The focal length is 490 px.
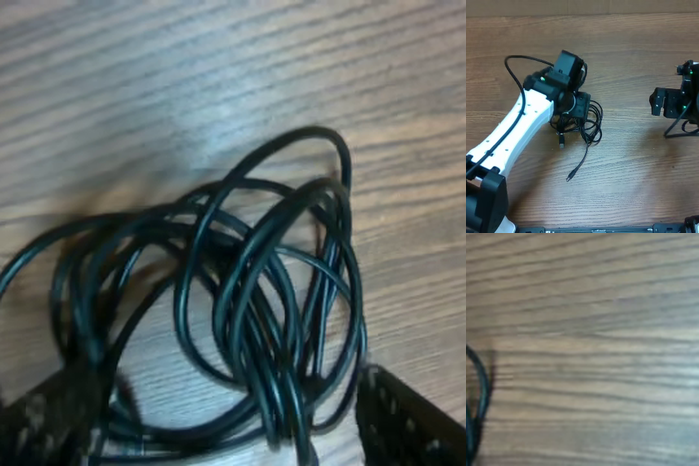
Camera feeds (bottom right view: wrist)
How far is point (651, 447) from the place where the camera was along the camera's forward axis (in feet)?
0.93

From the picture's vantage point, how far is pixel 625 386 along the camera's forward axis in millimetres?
293

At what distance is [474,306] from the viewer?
339 mm

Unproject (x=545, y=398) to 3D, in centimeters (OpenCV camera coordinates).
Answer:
(-2.1, 3.0, 31.3)

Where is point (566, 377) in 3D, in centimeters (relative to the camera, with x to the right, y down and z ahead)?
(-0.8, 1.7, 30.9)

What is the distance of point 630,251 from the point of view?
297mm

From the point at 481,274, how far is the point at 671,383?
0.473 feet

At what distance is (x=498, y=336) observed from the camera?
1.082 feet

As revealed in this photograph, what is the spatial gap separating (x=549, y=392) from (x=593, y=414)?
3.1 cm

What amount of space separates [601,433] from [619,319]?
0.07 m

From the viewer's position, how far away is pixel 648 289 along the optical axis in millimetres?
291

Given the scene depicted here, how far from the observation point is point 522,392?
1.050 feet

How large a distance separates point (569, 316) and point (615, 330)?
0.101 ft

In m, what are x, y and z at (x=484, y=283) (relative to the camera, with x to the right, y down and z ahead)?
(-0.060, -0.043, 0.337)

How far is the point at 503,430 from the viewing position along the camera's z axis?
0.32m

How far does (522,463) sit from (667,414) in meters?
0.10

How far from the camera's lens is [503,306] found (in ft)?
1.08

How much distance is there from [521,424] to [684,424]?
102 mm
